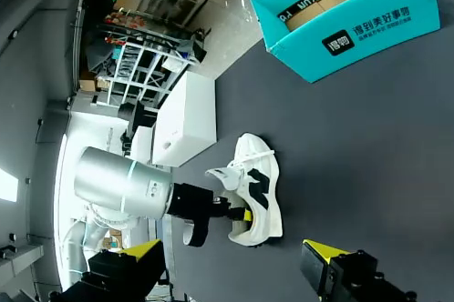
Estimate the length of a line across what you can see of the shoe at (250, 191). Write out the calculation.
True span ≈ 24.4 cm
Endpoints: (235, 149), (267, 239)
Span in pixels = sqrt((267 - 235)^2 + (239 - 149)^2) = 96 px
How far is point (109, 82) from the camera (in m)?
3.436
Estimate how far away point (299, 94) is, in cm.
43.0
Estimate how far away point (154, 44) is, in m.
2.599
